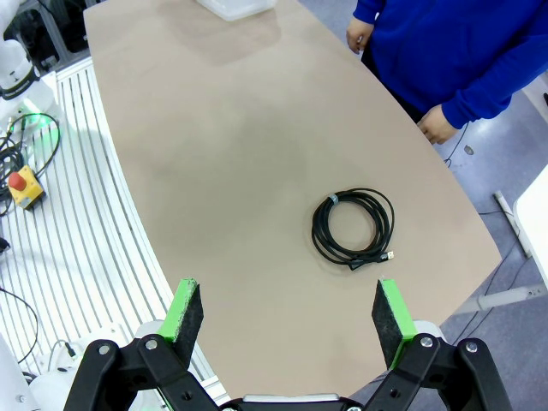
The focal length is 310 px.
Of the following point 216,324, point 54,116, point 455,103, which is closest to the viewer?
point 216,324

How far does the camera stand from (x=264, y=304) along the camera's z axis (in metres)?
0.46

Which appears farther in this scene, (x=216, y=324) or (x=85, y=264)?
(x=85, y=264)

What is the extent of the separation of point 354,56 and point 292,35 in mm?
165

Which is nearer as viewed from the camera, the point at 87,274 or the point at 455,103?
the point at 87,274

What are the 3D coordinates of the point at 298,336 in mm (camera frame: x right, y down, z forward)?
(35, 190, 450)

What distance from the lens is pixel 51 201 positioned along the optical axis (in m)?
0.62

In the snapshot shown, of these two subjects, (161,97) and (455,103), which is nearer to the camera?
(161,97)

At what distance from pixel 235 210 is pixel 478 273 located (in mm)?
491

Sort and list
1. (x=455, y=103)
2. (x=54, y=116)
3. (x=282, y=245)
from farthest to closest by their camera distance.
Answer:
(x=54, y=116), (x=455, y=103), (x=282, y=245)

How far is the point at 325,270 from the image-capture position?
1.618 ft

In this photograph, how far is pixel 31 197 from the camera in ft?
1.91

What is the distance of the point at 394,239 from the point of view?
1.728 ft

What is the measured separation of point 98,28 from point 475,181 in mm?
2103

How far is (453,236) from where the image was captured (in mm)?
544

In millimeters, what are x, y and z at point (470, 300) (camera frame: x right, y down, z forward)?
(764, 342, 1009)

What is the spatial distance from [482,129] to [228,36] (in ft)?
6.83

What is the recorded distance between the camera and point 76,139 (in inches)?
27.19

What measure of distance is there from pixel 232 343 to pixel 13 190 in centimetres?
62.1

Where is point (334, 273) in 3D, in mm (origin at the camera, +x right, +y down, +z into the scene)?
(96, 99, 493)

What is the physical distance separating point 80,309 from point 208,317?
33.5cm

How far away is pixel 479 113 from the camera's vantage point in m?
0.60

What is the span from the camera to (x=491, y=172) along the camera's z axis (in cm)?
175.6
